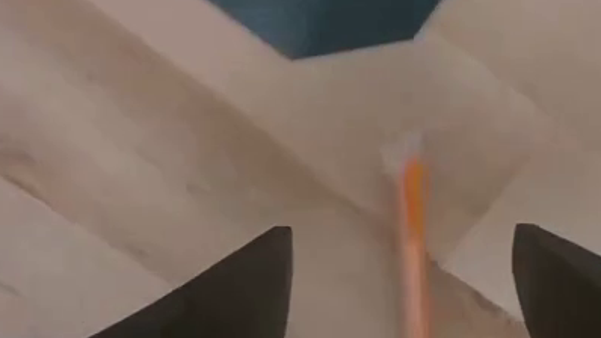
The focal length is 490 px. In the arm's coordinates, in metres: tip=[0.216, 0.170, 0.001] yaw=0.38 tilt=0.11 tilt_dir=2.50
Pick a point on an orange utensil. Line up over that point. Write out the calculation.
Orange utensil: at (412, 282)
Spot straight below the gripper: (407, 213)
Offset right in the picture ≈ 0.002 m
Offset up in the picture ≈ -0.021 m
Picture right, in the arm's axes = (cos(yaw), sin(yaw)) = (cos(0.38), sin(0.38)) = (0.929, 0.371)
Picture up, in the arm's axes = (-sin(yaw), cos(yaw)) = (-0.371, 0.929)
Move = offset right · picture right + offset up · picture up = 0.002 · (0.929, 0.371) + (-0.021) · (-0.371, 0.929) = (0.010, -0.019) m
Target = tip + move = (0.216, 0.170) + (0.010, -0.019) = (0.226, 0.151) m
Length of the move = √(0.010² + (-0.019)²) = 0.021 m
Lined up already (within 0.02 m)? 0.021 ≥ 0.02, so no
